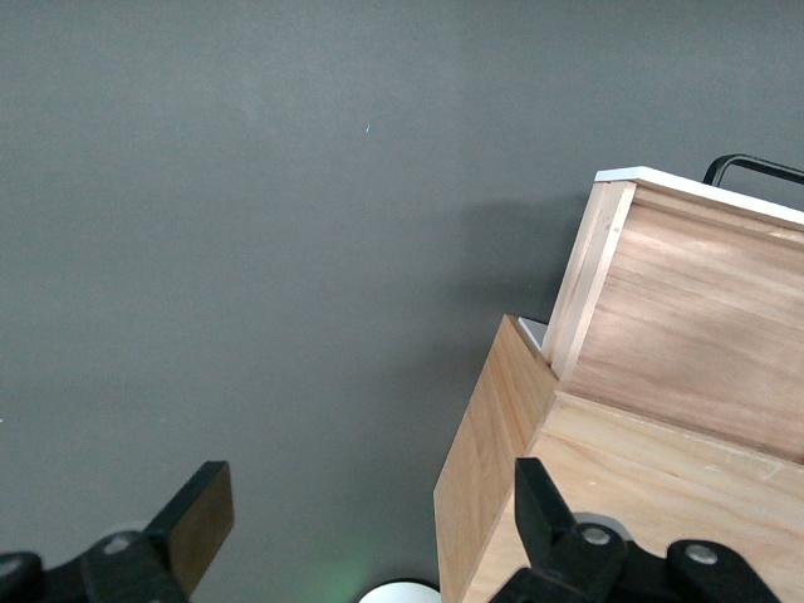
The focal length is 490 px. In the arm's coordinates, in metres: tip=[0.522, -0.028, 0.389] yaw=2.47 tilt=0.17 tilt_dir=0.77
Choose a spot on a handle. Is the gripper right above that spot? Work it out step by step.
Handle: pixel (763, 166)
Where the gripper would land: (404, 271)
Gap right in the image ≈ 0.291 m
Gap up in the image ≈ 0.108 m
Image right, in the arm's axes = (cos(yaw), sin(yaw)) = (cos(2.47), sin(2.47)) = (-0.783, 0.622)
Image up, in the arm's axes = (-sin(yaw), cos(yaw)) = (-0.622, -0.783)
Move = gap right × image right + gap up × image up = 0.291 × (-0.783, 0.622) + 0.108 × (-0.622, -0.783) = (-0.295, 0.096) m
Target = tip + move = (0.522, -0.028) + (-0.295, 0.096) = (0.227, 0.068) m
Distance to move = √((-0.295)² + 0.096²) = 0.310 m
Lined up (within 0.02 m)? 0.310 ≥ 0.02, so no
